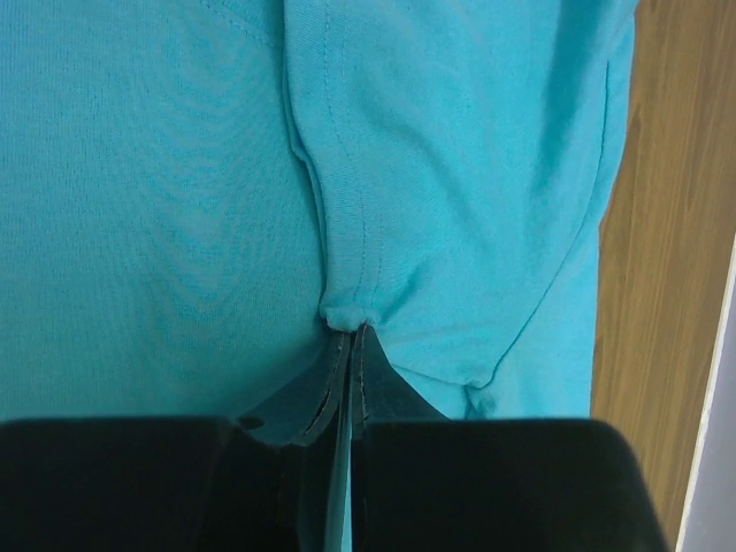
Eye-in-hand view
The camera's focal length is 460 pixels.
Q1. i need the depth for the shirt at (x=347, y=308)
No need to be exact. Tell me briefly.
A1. Maybe 6 inches.

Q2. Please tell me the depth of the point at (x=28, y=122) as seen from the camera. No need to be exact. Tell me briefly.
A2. Roughly 4 inches from the viewpoint.

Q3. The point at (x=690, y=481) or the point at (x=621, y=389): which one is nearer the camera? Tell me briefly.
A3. The point at (x=621, y=389).

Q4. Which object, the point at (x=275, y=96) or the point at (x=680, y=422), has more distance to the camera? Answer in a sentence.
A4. The point at (x=680, y=422) lies farther out.

